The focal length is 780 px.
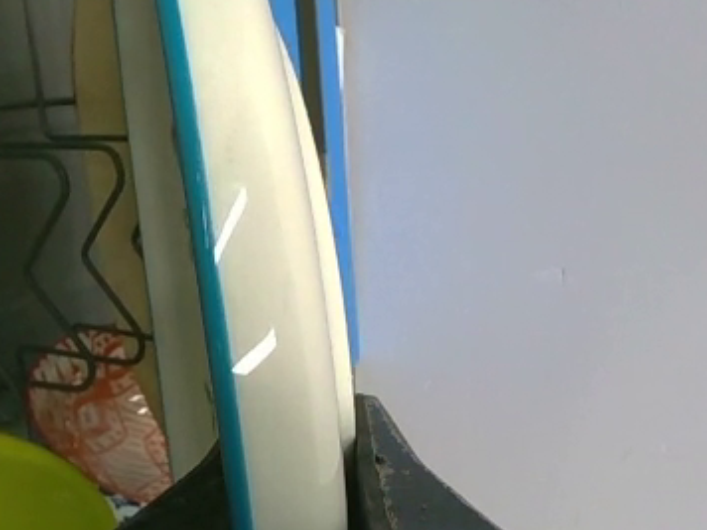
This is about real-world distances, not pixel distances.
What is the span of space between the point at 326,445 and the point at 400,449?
0.091 ft

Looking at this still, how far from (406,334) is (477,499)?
0.159 metres

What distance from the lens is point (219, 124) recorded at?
0.085 metres

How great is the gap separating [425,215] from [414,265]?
0.043 meters

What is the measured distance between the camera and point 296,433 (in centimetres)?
8.7

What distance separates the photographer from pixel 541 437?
632 mm

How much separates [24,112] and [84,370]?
11.9 centimetres

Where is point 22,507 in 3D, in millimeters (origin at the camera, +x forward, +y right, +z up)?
(259, -113, -83)

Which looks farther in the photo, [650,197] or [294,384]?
[650,197]

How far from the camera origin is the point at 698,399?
0.572 m

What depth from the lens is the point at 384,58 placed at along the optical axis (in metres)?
0.608

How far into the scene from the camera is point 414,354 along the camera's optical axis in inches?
26.07

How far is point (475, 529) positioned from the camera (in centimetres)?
8.5

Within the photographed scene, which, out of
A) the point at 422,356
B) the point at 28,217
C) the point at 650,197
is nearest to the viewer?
the point at 28,217

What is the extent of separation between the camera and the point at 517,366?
62.5 cm

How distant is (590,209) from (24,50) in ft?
1.298

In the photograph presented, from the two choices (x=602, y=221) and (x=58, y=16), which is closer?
(x=58, y=16)

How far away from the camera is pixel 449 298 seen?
636 millimetres

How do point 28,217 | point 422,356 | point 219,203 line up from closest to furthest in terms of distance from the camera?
point 219,203 < point 28,217 < point 422,356

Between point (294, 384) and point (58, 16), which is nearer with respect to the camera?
point (294, 384)

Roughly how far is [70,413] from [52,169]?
112 mm

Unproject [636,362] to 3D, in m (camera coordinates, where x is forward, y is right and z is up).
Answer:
(0.584, 0.212, -0.074)

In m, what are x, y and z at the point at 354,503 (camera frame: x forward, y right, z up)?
(0.104, 0.000, -0.032)
